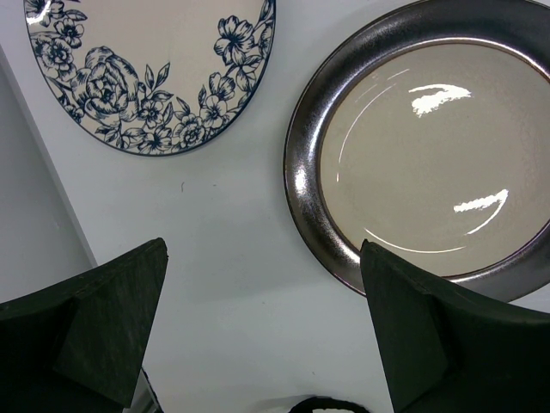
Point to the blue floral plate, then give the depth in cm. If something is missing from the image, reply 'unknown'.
(146,69), 28.6 cm
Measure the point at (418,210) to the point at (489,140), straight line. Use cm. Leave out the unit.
7.2
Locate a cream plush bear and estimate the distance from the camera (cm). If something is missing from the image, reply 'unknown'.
unknown
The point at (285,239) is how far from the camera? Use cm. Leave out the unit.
30.6
